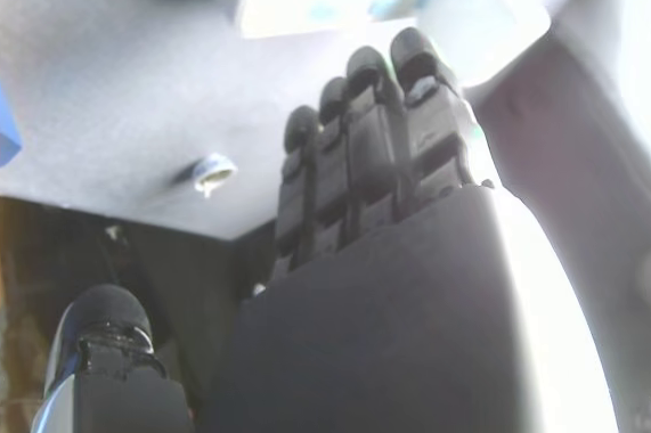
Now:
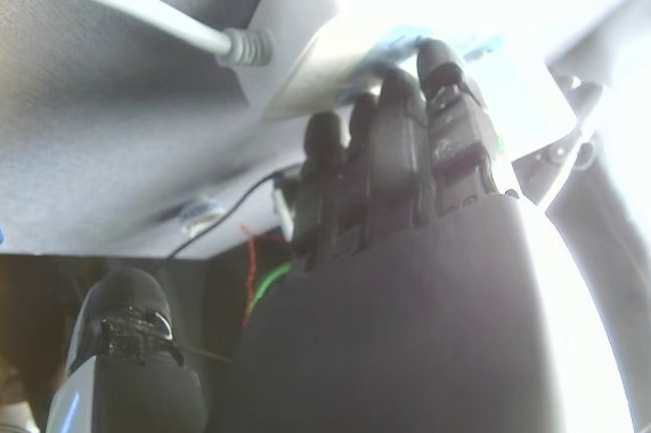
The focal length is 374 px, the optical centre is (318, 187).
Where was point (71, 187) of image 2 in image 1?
[85, 126]
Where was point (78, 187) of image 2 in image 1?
[91, 126]
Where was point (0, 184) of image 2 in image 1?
[22, 113]
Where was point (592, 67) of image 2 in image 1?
[599, 10]
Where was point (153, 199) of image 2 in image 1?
[165, 152]
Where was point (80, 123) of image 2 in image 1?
[83, 48]
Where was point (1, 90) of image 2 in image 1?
[12, 4]
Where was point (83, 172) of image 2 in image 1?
[94, 108]
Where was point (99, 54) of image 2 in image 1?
out of view
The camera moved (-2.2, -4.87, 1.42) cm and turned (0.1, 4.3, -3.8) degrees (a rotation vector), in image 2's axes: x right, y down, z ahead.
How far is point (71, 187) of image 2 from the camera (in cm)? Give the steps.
Same point in image 1: (85, 126)
Lens distortion: small
Corrected for the turn = (85, 126) rotated by (-0.1, -4.3, 3.8) degrees = (49, 106)
Disparity in y = 106 - 187 = -81 px
Pixels from centre = 106 - 187 = -81 px
Depth = (focal length * move down - pixels from centre * move ahead) / disparity = (374 * (-4.87) - (-81) * 1.42) / (-81) = (-1821.38 - (-115.02)) / (-81) = -1706.36 / (-81) = 21.1 cm
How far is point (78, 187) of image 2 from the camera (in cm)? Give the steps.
Same point in image 1: (91, 126)
Lens distortion: small
Corrected for the turn = (91, 126) rotated by (-0.1, -4.3, 3.8) degrees = (56, 107)
Disparity in y = 107 - 187 = -80 px
Pixels from centre = 107 - 187 = -80 px
Depth = (focal length * move down - pixels from centre * move ahead) / disparity = (374 * (-4.87) - (-80) * 1.42) / (-80) = (-1821.38 - (-113.6)) / (-80) = -1707.78 / (-80) = 21.3 cm
